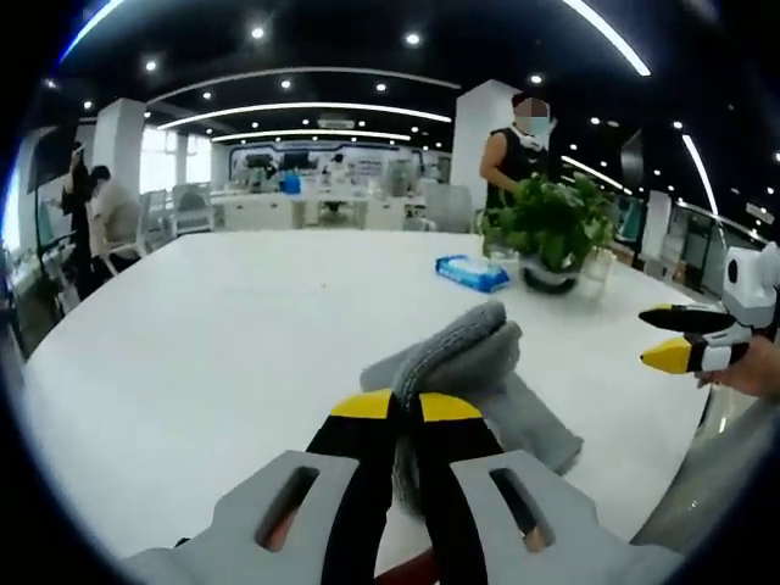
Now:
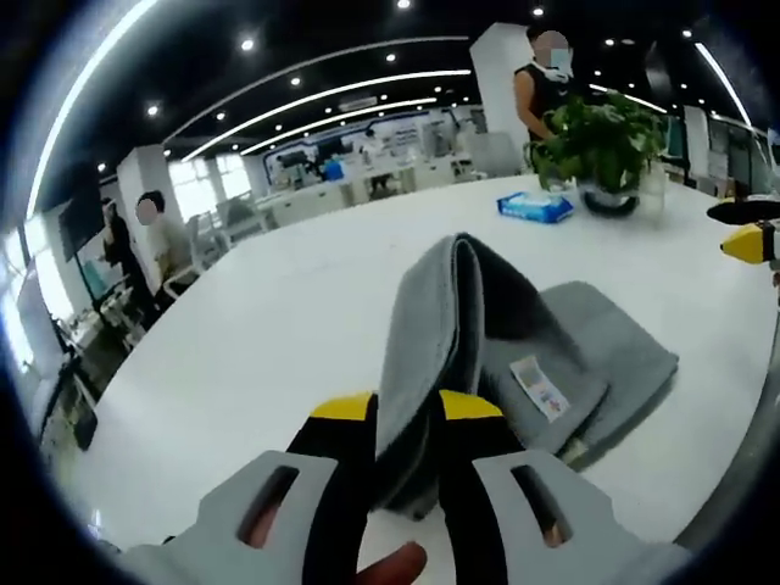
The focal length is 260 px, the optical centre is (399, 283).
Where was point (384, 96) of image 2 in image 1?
[362, 123]
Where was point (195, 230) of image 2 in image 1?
[147, 207]
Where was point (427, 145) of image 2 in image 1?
[387, 182]
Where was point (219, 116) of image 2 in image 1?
[206, 95]
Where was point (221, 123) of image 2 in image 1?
[205, 103]
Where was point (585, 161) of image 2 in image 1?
[533, 238]
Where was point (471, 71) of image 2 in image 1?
[451, 119]
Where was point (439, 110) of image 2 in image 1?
[409, 149]
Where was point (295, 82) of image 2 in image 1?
[285, 85]
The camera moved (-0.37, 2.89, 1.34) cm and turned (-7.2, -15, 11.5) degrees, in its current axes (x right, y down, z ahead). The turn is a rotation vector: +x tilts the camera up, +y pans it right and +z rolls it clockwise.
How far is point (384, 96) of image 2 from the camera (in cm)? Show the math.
Same point in image 1: (362, 123)
Lens distortion: too large to triangulate
Estimated depth: about 495.9 cm
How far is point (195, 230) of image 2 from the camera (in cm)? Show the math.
Same point in image 1: (147, 207)
Lens distortion: too large to triangulate
Estimated depth: about 148.4 cm
